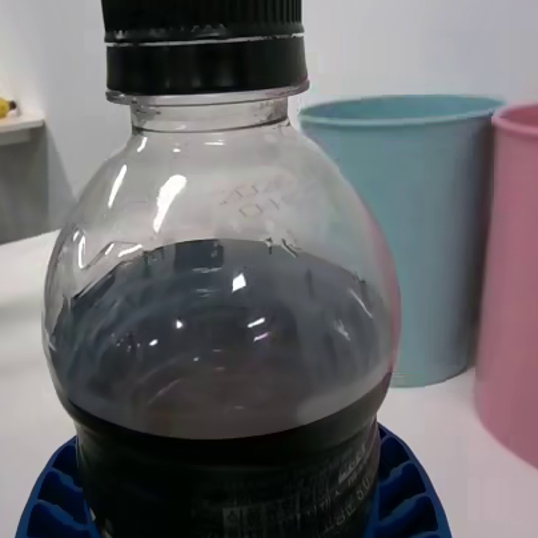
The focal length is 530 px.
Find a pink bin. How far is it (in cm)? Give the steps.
Location: (513, 390)
Edge pixels: (514, 107), (514, 450)
Size in pixels = 450 − 107 = 343 px
Physical size ≈ 23.6 cm
Distance from the camera = focal length × physical size / size in pixels = 530 × 23.6 / 343 = 36.5 cm
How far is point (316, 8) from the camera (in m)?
0.590
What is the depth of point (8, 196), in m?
2.198
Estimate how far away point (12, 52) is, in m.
1.590
